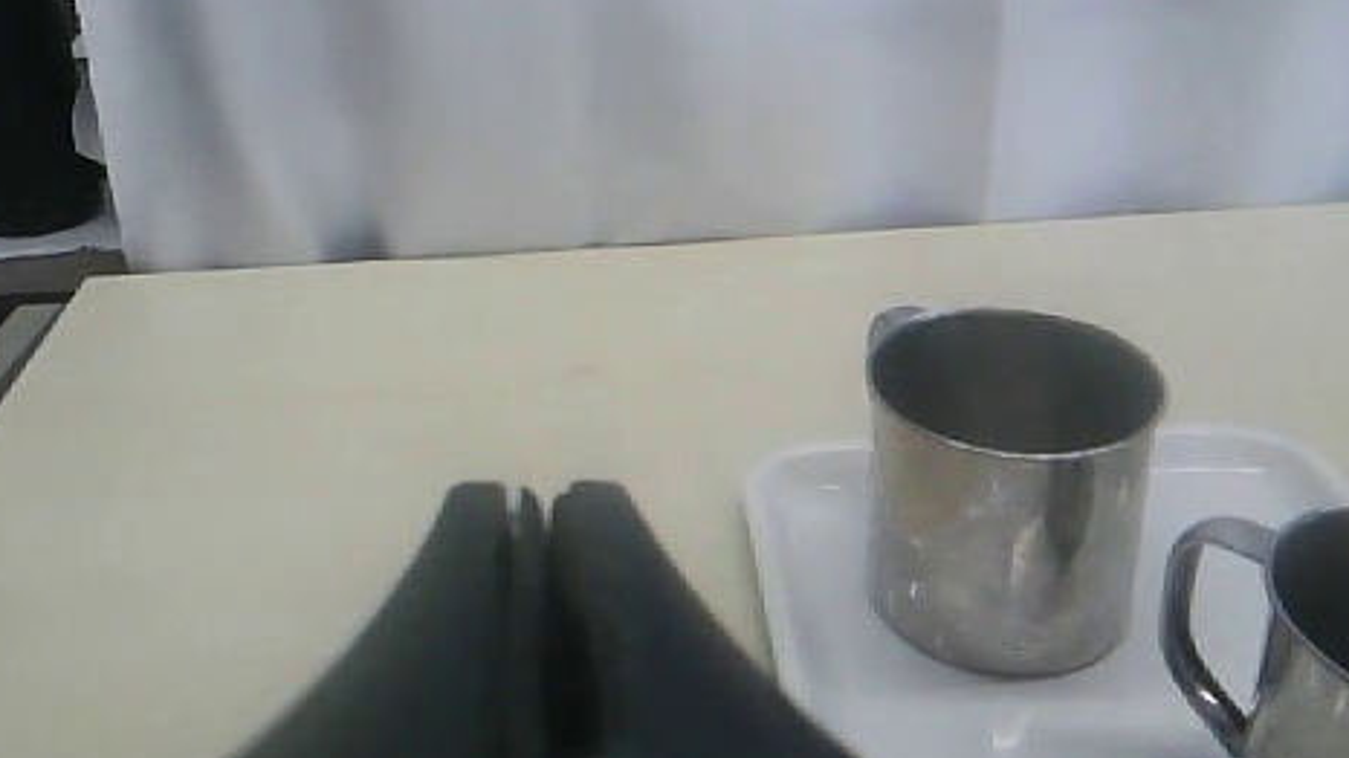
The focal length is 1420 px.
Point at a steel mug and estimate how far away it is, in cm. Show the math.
Position in the image: (1014, 420)
Edge pixels: (1007, 672), (1016, 310)
Size in the image = √((1016 - 1007)² + (672 - 310)²) = 362 px
True size ≈ 11.3 cm
Distance = focal length · true size / size in the image = 1420 · 11.3 / 362 = 44.3 cm
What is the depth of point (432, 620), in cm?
8.9
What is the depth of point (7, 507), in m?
0.563
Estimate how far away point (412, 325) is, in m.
0.682
